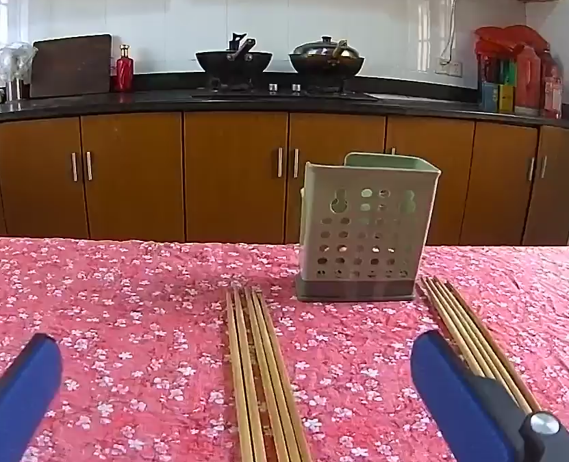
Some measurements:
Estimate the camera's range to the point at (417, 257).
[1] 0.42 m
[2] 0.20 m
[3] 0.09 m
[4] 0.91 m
[1]

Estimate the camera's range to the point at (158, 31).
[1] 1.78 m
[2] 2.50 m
[1]

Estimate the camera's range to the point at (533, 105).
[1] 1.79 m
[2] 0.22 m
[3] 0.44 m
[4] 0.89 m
[1]

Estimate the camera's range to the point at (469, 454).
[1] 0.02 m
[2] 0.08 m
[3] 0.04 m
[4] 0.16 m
[2]

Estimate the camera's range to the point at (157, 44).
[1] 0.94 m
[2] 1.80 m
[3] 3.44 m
[2]

